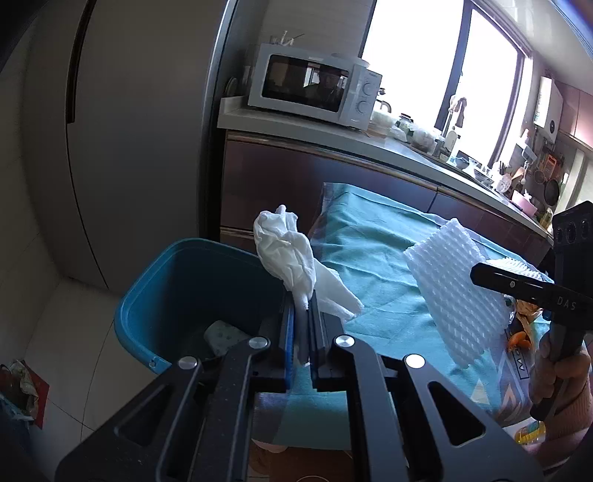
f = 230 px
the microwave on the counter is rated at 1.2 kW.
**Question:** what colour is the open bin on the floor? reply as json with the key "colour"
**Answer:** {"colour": "blue"}

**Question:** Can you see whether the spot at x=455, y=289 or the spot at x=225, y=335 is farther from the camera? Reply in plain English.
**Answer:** Of the two, the spot at x=455, y=289 and the spot at x=225, y=335, the farther is the spot at x=225, y=335.

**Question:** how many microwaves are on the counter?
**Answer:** just one

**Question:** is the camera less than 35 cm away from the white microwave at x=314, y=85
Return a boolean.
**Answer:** False

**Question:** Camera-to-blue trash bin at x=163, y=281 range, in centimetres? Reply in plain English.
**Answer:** The distance from the camera to the blue trash bin at x=163, y=281 is 27.0 cm.

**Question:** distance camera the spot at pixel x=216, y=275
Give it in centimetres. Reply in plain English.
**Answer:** The spot at pixel x=216, y=275 appears at a camera distance of 31.7 cm.

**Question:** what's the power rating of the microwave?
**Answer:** 1.2 kW

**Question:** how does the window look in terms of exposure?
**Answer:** blown out, very bright

